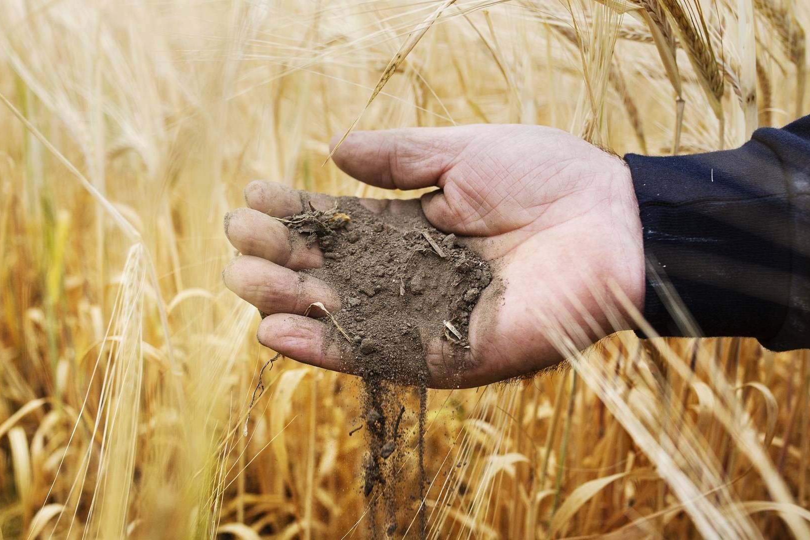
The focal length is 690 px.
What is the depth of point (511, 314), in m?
0.307
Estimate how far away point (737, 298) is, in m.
0.288
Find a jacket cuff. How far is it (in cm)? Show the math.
Location: (715, 241)
Edge pixels: (702, 155), (729, 333)
Size in pixels = sqrt((729 - 702)**2 + (333 - 155)**2) = 180 px
Physical size ~ 7.7 cm
Distance from the camera = focal length * physical size / size in pixels = 690 * 7.7 / 180 = 29.5 cm
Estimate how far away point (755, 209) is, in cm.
28.8
